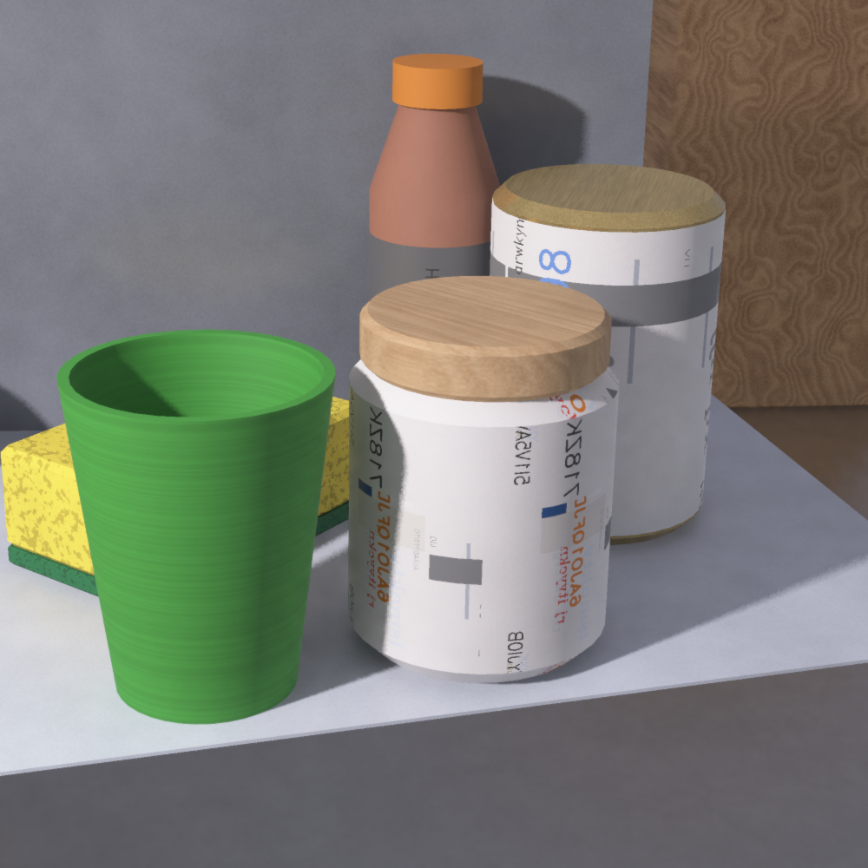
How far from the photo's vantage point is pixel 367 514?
1.589ft

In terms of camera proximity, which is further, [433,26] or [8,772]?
[433,26]

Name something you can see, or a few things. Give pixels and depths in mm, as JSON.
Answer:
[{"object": "cup", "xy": [200, 511], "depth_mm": 437}]

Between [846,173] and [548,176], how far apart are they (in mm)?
2406

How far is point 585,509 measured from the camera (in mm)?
478

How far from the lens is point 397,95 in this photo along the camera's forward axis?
0.587 metres

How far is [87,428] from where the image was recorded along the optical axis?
43.7 cm

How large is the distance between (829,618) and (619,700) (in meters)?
1.580

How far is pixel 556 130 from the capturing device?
2.092 feet

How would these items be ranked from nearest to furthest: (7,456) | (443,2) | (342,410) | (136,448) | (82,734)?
(136,448) → (82,734) → (7,456) → (342,410) → (443,2)

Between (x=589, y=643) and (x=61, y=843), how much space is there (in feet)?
4.632

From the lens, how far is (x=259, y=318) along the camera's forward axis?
2.144ft

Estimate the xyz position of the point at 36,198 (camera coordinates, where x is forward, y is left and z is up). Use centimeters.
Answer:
(63.0, 14.1, 8.3)

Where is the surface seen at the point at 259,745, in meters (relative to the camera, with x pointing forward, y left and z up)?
(1.981, 0.194, -0.346)

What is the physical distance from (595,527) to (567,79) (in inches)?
8.28

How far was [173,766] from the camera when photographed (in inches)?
76.22

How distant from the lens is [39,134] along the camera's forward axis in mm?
622

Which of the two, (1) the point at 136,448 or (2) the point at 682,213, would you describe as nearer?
(1) the point at 136,448
